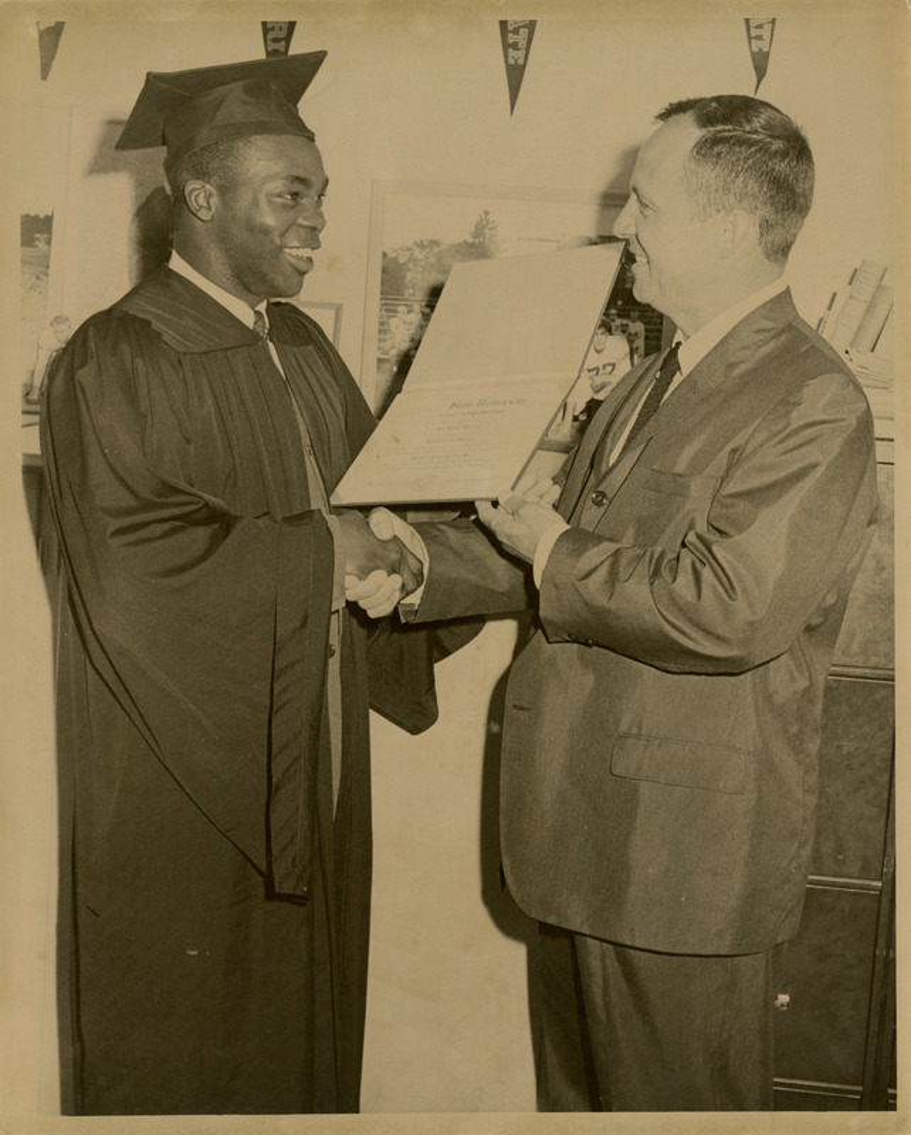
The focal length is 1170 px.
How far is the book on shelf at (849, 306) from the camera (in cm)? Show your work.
Endpoints: (873, 261), (831, 345)
Actual span ≈ 20.0 cm
Apparent span = √((873 − 831)² + (345 − 261)²) = 94 px
Distance = focal length × actual span ÷ apparent span = 1170 × 20.0 ÷ 94 = 248.9 cm
